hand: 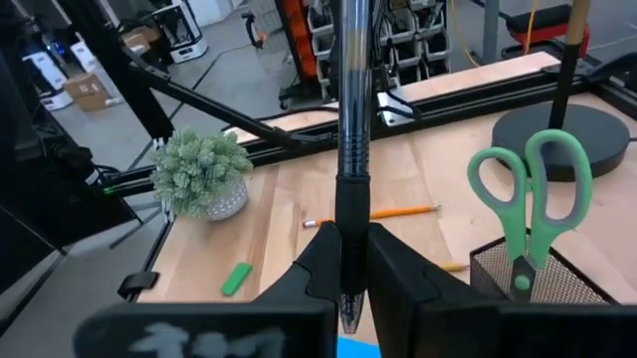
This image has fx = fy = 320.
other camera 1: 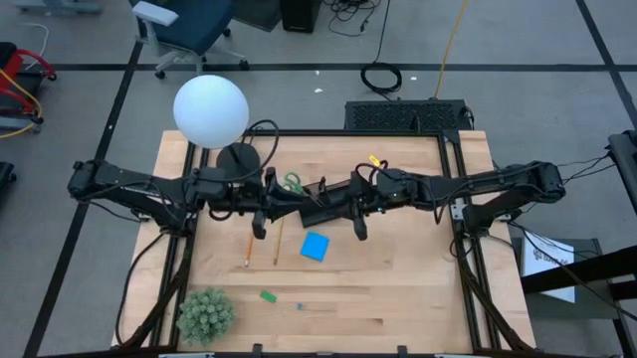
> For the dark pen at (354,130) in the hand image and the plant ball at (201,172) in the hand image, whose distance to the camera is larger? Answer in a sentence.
The plant ball is further.
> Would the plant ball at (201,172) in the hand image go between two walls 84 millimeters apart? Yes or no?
No
